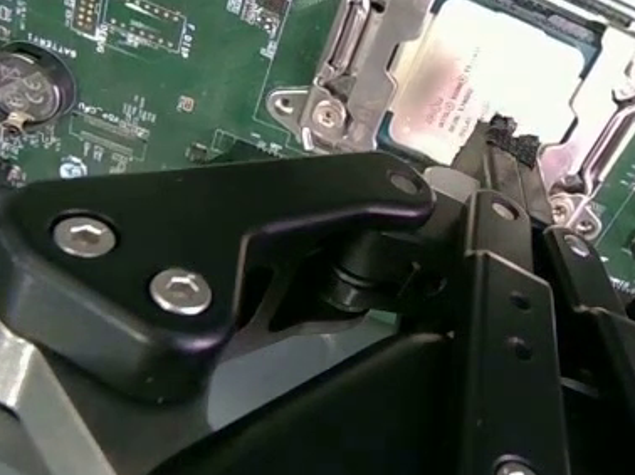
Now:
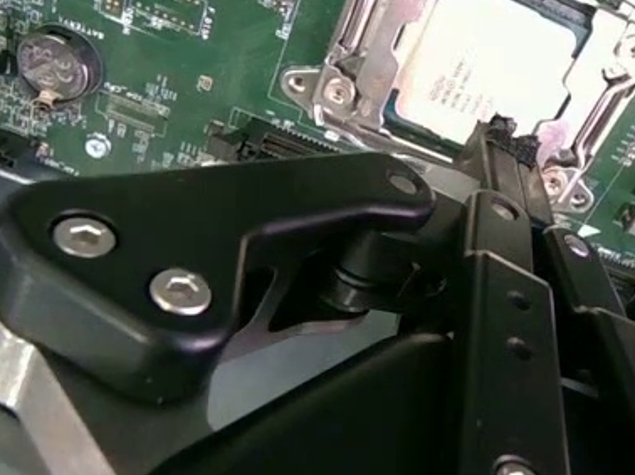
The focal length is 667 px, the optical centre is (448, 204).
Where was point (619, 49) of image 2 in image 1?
[630, 69]
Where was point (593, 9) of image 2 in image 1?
[603, 26]
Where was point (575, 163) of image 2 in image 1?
[582, 189]
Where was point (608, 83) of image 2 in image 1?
[619, 105]
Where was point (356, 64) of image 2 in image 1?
[347, 85]
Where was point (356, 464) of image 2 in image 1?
on the gripper
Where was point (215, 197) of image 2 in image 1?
on the gripper
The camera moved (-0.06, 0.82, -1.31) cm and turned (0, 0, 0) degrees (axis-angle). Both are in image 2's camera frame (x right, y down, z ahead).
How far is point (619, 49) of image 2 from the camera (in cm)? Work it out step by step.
Same point in image 1: (630, 69)
Lens distortion: small
Corrected for the turn = (630, 69) rotated by (0, 0, 0) degrees = (630, 69)
Shift in y = 69 - 49 = 20 px
Pixels from centre = 69 - 204 = -135 px
Depth = (focal length * move down - pixels from centre * move ahead) / shift = (667 * 0.82 - (-135) * (-1.31)) / 20 = (546.94 - 176.85) / 20 = 370.09 / 20 = 18.5 cm
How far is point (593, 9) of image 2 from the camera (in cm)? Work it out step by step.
Same point in image 1: (603, 26)
Lens distortion: small
Corrected for the turn = (603, 26) rotated by (0, 0, 0) degrees = (603, 26)
Shift in y = 26 - 9 = 17 px
Pixels from centre = 26 - 204 = -178 px
Depth = (focal length * move down - pixels from centre * move ahead) / shift = (667 * 0.82 - (-178) * (-1.31)) / 17 = (546.94 - 233.18) / 17 = 313.76 / 17 = 18.5 cm
